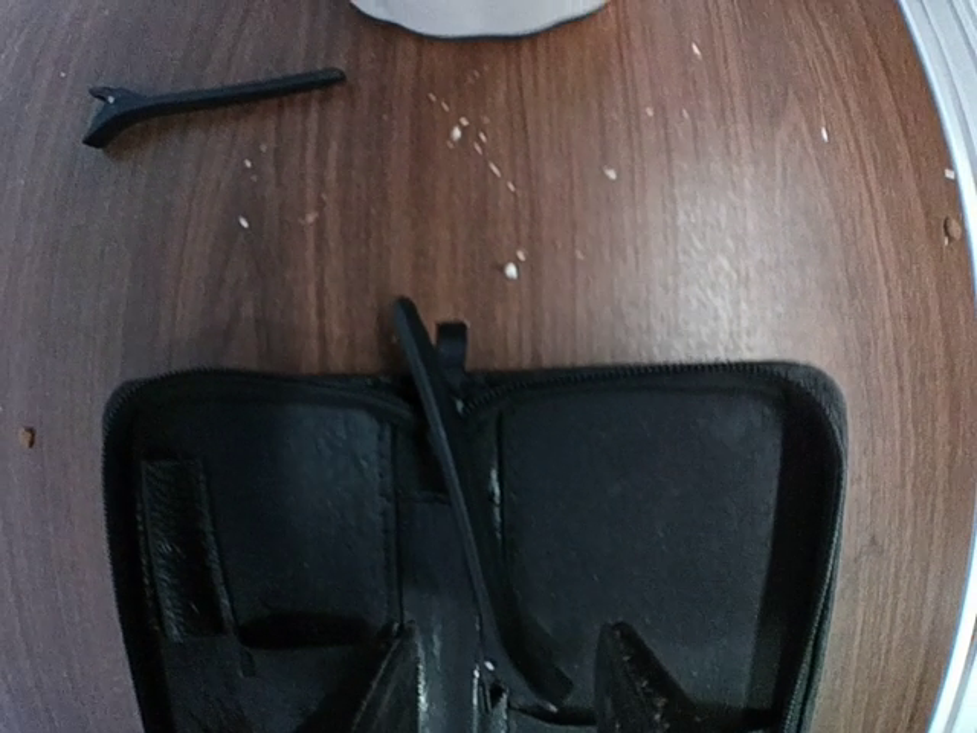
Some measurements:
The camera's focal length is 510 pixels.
In normalised coordinates running from -1 at the left edge to +1 at the right edge, is the thin black clip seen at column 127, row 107's horizontal coordinate positive or negative?
A. positive B. negative
B
Of two statements, 'the thin black clip is left of the centre' and 'the thin black clip is right of the centre', which is false, the first or the second?
A. the second B. the first
A
